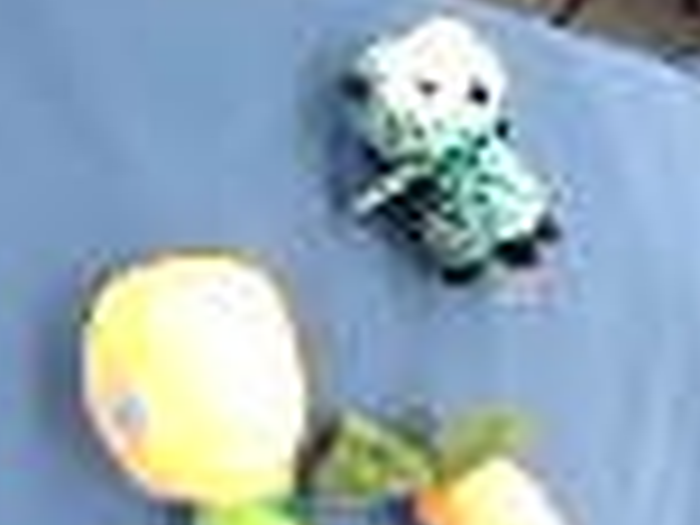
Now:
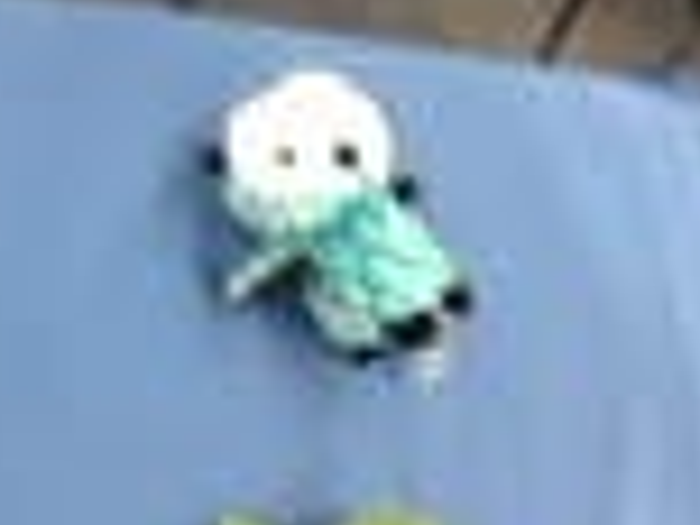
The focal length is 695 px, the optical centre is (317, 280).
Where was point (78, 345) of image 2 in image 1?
[221, 241]
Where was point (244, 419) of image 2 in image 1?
[357, 322]
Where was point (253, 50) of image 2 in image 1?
out of view
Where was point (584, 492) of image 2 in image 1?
[616, 418]
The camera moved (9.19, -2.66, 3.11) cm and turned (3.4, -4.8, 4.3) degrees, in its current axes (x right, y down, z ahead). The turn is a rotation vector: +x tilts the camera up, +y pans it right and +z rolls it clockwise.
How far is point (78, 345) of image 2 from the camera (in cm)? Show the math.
Same point in image 1: (221, 241)
Lens distortion: too large to triangulate
Depth ≈ 31.3 cm
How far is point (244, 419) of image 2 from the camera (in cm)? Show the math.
Same point in image 1: (357, 322)
Lens distortion: small
With the camera's turn undone = (357, 322) rotated by (-3.4, 4.8, -4.3) degrees = (421, 359)
Disparity in x = 421 - 244 = 177 px
Pixels from centre = 421 - 317 = 104 px
Depth = (focal length · move right - pixels from centre · move ahead) / disparity = (695 · 9.19 - 104 · 3.11) / 177 = (6387.05 - 323.44) / 177 = 6063.61 / 177 = 34.3 cm
